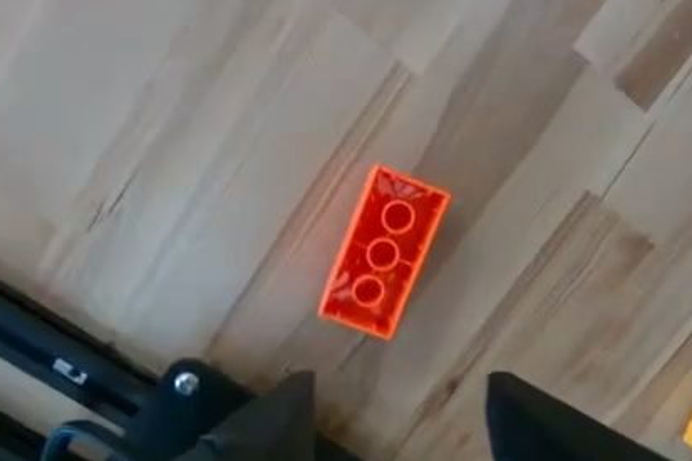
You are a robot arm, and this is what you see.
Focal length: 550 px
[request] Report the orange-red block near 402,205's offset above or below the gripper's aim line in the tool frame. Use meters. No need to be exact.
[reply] up: 0.02
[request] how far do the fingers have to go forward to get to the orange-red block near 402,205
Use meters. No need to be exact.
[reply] 0.12
